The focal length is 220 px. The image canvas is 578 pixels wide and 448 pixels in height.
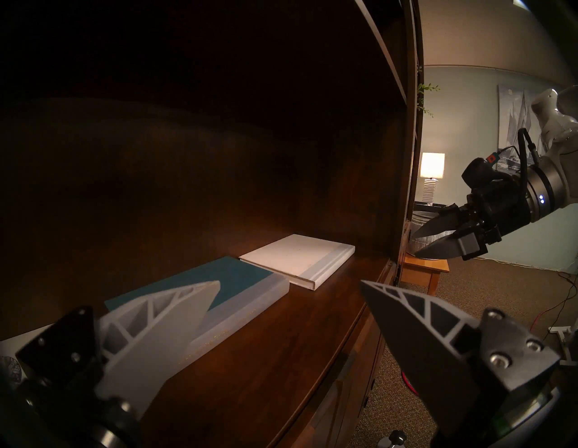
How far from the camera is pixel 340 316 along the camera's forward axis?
0.33 meters

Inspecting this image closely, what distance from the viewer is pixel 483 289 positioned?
1801mm

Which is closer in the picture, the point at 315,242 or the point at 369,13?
the point at 369,13

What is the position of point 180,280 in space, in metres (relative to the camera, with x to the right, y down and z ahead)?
(-0.182, 0.092, 0.354)

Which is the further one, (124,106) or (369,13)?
(124,106)

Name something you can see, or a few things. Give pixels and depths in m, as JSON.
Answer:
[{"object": "lit lamp", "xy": [432, 175], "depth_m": 2.417}]

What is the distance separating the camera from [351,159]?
594 mm

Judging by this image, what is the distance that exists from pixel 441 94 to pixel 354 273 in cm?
335.8

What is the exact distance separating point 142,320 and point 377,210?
593mm

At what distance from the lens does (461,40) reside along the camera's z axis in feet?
6.87

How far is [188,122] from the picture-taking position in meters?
0.35

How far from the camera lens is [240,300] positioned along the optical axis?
31.1cm

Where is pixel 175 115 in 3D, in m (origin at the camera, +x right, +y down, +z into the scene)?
(-0.180, -0.175, 0.325)

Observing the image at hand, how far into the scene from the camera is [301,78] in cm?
37.5

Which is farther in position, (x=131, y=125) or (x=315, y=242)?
(x=315, y=242)

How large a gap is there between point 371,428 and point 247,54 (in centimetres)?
123.9

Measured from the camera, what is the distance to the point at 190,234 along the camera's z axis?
0.39 meters

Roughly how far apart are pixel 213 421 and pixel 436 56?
381.3 centimetres
